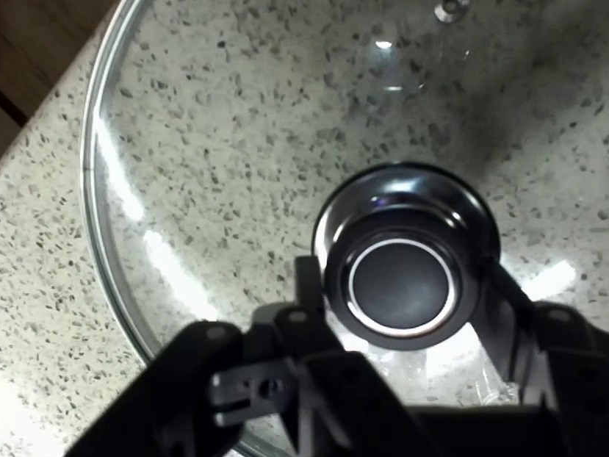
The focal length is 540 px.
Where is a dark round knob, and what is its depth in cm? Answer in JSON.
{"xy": [403, 293], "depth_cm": 16.0}
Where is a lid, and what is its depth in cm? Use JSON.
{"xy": [570, 89], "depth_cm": 18.2}
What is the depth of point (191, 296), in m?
0.243
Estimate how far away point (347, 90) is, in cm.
19.8
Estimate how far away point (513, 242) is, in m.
0.203
